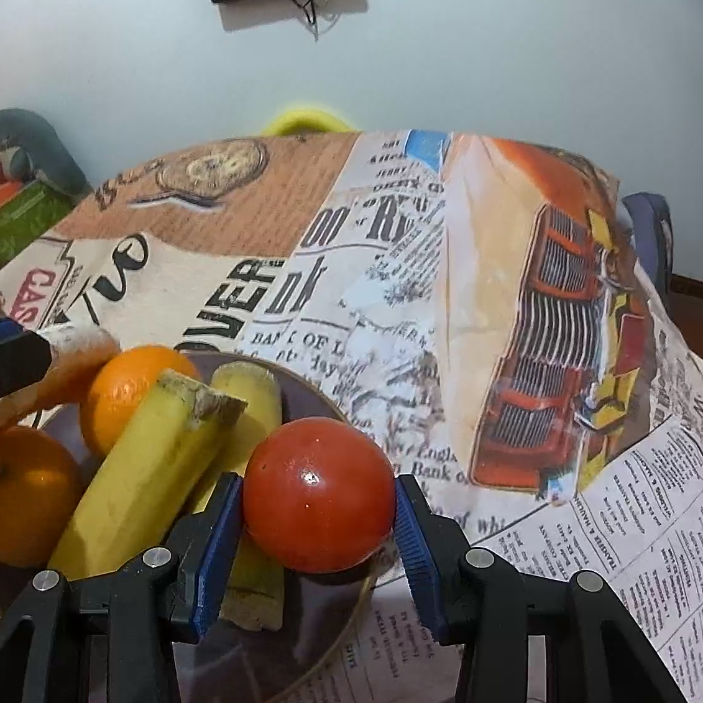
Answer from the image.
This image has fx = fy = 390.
In pixel coordinates, is x of the small orange near <120, 385> minus x of the tomato near <317, 483> negative or positive?
[a] positive
[b] negative
b
After a 180-degree roll of the camera about its lens axis, is the small orange near <120, 385> pictured to the right or left of the tomato near <317, 483>?
[a] left
[b] right
b
If a crop mistakenly cut the part of the dark plate near <237, 671> out of the photo, which half was removed, left or right?
[a] left
[b] right
a
